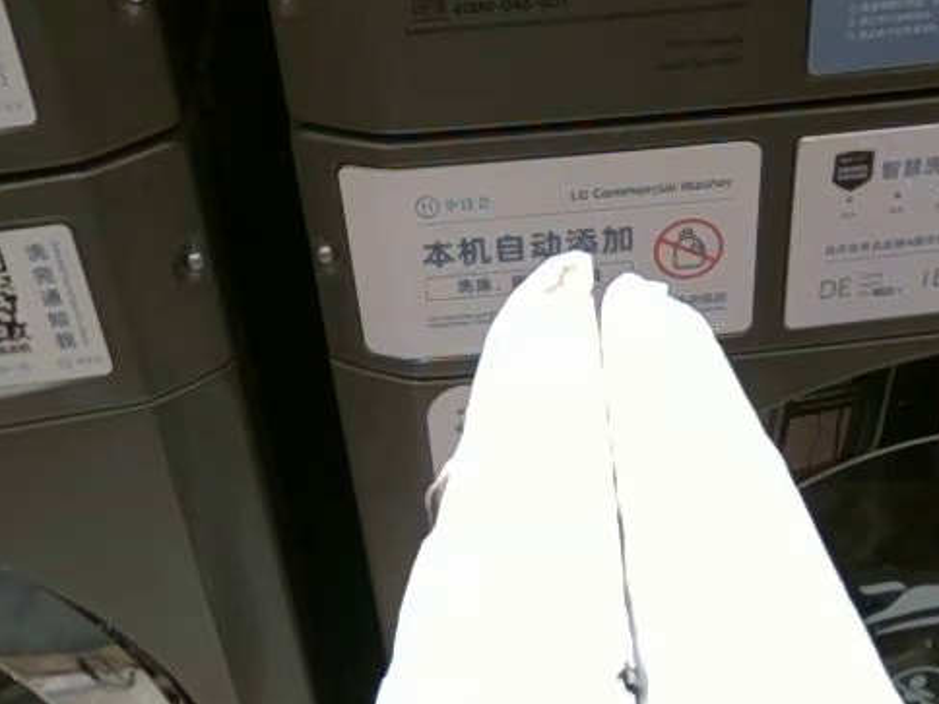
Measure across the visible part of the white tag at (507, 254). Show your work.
True size ~ 18.9 cm
Edges: (353, 265), (754, 239)
Size in the image = sqrt((754 - 353)**2 + (265 - 239)**2) = 402 px
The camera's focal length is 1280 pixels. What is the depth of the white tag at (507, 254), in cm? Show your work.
Distance from the camera = focal length * true size / size in the image = 1280 * 18.9 / 402 = 60.2 cm
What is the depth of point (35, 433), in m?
0.645
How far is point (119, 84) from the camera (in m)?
0.554
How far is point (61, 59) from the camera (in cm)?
53.4
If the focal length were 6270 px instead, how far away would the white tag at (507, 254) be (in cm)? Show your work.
Distance from the camera = focal length * true size / size in the image = 6270 * 18.9 / 402 = 294.8 cm
